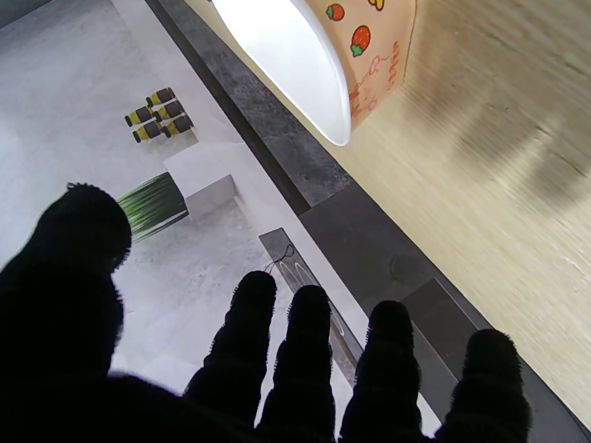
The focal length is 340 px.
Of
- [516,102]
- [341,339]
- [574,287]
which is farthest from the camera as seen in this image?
[341,339]

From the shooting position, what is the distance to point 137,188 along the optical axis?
1.645ft

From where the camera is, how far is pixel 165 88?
58.1 centimetres

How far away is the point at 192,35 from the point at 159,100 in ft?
0.535

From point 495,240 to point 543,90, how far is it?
13.5 cm

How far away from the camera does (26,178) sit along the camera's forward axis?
1.698ft

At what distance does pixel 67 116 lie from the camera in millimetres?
567

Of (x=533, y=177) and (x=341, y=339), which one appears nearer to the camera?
(x=533, y=177)

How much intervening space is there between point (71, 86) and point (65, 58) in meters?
0.084

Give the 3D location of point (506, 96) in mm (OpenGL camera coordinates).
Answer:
(94, 56, -160)

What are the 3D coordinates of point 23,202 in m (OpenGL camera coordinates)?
(-0.440, 0.031, -0.500)

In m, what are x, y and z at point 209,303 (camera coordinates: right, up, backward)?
(-0.113, -0.108, -0.431)

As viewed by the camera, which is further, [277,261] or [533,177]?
[277,261]

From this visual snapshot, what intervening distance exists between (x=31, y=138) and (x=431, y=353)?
27.80 inches

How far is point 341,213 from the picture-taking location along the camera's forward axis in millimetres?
473

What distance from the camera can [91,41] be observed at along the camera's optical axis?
64.3cm

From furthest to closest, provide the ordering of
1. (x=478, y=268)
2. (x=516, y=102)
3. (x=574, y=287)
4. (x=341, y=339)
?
(x=341, y=339) > (x=478, y=268) > (x=574, y=287) > (x=516, y=102)

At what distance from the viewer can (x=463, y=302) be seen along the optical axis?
0.407 m

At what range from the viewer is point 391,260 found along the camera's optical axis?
44.2cm

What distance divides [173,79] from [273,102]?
0.193m

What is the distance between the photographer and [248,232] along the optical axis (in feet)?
1.533

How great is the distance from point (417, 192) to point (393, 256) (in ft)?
0.492

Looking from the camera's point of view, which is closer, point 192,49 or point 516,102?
point 516,102
